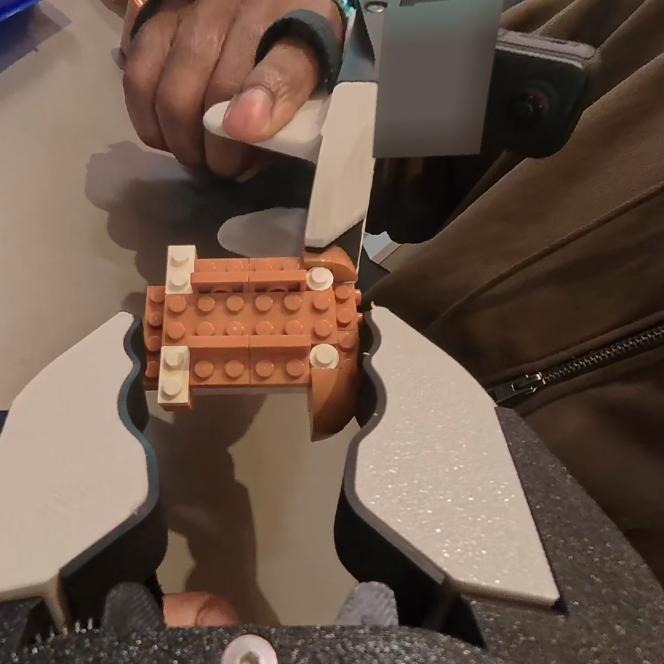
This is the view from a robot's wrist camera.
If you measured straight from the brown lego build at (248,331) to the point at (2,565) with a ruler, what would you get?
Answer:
80 millimetres
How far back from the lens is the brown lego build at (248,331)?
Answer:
126 millimetres
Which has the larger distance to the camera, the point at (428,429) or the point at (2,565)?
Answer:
the point at (428,429)
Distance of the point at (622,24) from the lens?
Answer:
323 millimetres
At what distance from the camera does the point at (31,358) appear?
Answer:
149 millimetres
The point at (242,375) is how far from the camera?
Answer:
123 millimetres
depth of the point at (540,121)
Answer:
229 millimetres
